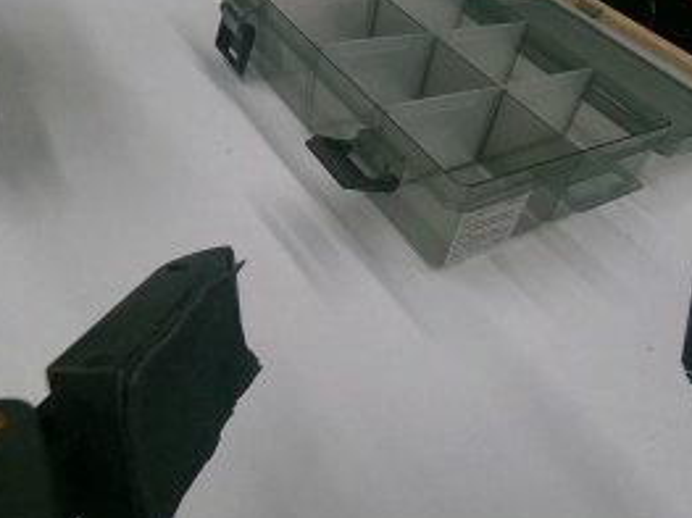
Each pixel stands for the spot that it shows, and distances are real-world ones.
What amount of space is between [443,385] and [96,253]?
0.121 m

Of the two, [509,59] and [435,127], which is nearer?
[435,127]

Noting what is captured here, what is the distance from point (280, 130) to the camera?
260 mm

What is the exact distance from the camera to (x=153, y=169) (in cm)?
23.0

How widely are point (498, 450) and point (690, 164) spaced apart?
0.730 ft

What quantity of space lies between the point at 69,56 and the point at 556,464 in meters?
0.268

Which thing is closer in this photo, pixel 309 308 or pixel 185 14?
pixel 309 308

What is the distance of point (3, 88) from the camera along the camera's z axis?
0.827ft

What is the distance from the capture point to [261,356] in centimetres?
18.0

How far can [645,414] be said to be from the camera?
0.182 metres

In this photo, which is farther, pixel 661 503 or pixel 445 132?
pixel 445 132

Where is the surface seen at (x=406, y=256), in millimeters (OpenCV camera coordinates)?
(24, -1, 217)

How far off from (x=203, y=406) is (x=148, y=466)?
0.65 inches

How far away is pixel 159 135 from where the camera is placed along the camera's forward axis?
246mm

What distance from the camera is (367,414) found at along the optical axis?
170 mm

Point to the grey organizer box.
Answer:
(448,95)

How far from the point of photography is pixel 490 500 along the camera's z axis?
15.7 centimetres

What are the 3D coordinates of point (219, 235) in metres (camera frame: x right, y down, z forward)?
(-0.044, -0.009, 0.211)
